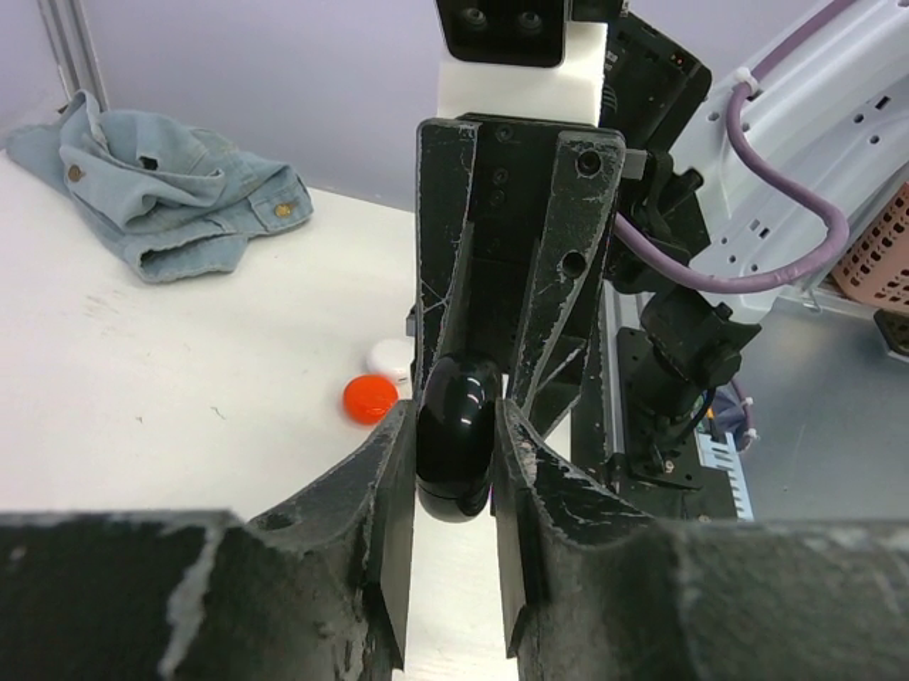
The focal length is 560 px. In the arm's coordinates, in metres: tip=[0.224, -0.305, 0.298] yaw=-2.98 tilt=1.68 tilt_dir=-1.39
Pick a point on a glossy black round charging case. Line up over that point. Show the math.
Glossy black round charging case: pixel (455, 433)
Going straight down, the gripper lands at: (454, 410)
Offset right in the picture ≈ -0.001 m
Offset up in the picture ≈ -0.011 m
Picture right, in the arm's axes = (cos(yaw), sin(yaw)) = (cos(-2.98), sin(-2.98)) = (-0.987, -0.161)
Picture up, in the arm's axes = (-sin(yaw), cos(yaw)) = (0.161, -0.987)
Move = offset right * picture right + offset up * picture up = -0.001 * (-0.987, -0.161) + (-0.011) * (0.161, -0.987) = (-0.001, 0.011) m
Target = tip + move = (0.224, -0.305) + (-0.001, 0.011) = (0.223, -0.294) m
Length of the move = sqrt((-0.001)^2 + 0.011^2) = 0.011 m
Lined up to begin with (within 0.02 m)? 0.011 < 0.02, so yes
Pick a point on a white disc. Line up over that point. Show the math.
White disc: pixel (388, 355)
Going straight down, the gripper lands at: (454, 410)
Offset right in the picture ≈ -0.026 m
Offset up in the picture ≈ 0.270 m
Picture right, in the arm's axes = (cos(yaw), sin(yaw)) = (cos(-2.98), sin(-2.98)) = (-0.987, -0.161)
Picture up, in the arm's axes = (-sin(yaw), cos(yaw)) = (0.161, -0.987)
Move = offset right * picture right + offset up * picture up = -0.026 * (-0.987, -0.161) + 0.270 * (0.161, -0.987) = (0.069, -0.262) m
Target = tip + move = (0.224, -0.305) + (0.069, -0.262) = (0.293, -0.567) m
Length of the move = sqrt(0.069^2 + (-0.262)^2) = 0.271 m
Lined up to begin with (within 0.02 m)? 0.271 >= 0.02, so no
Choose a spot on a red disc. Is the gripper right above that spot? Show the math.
Red disc: pixel (371, 399)
Going straight down, the gripper lands at: (454, 410)
Offset right in the picture ≈ -0.036 m
Offset up in the picture ≈ 0.216 m
Picture right, in the arm's axes = (cos(yaw), sin(yaw)) = (cos(-2.98), sin(-2.98)) = (-0.987, -0.161)
Picture up, in the arm's axes = (-sin(yaw), cos(yaw)) = (0.161, -0.987)
Move = offset right * picture right + offset up * picture up = -0.036 * (-0.987, -0.161) + 0.216 * (0.161, -0.987) = (0.070, -0.207) m
Target = tip + move = (0.224, -0.305) + (0.070, -0.207) = (0.294, -0.512) m
Length of the move = sqrt(0.070^2 + (-0.207)^2) = 0.219 m
Lined up (within 0.02 m)? 0.219 >= 0.02, so no
